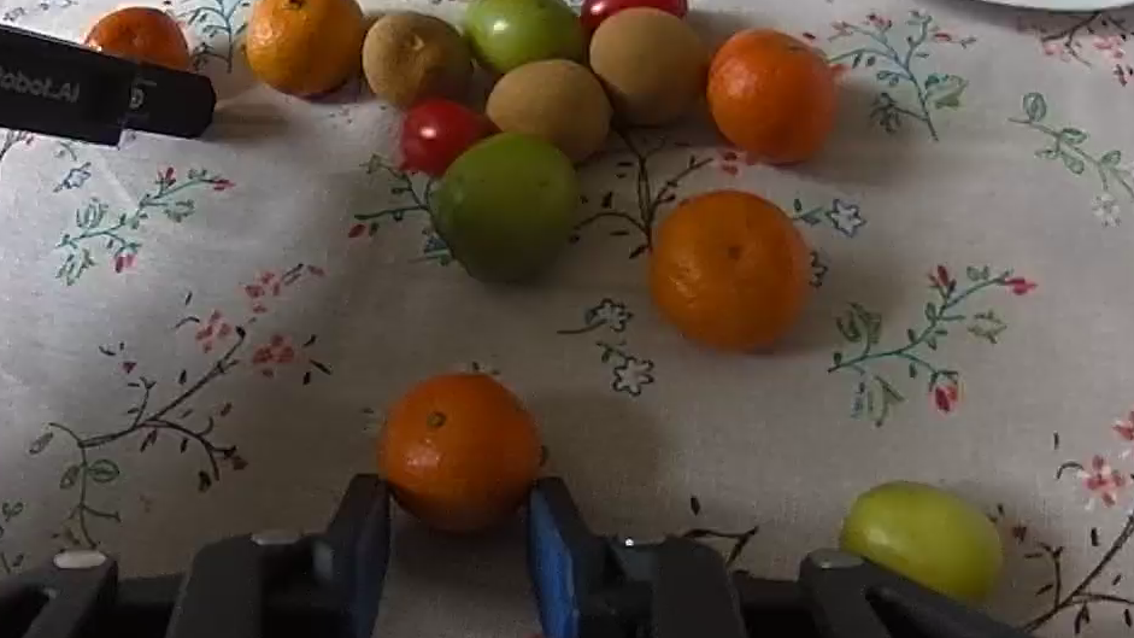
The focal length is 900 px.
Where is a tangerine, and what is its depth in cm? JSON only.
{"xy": [462, 452], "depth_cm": 13.8}
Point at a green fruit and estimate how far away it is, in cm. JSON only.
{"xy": [509, 197], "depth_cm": 18.9}
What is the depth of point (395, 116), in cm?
23.5
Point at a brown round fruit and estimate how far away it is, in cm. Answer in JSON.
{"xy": [556, 98], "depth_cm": 20.4}
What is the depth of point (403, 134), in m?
0.22
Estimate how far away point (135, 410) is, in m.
0.20
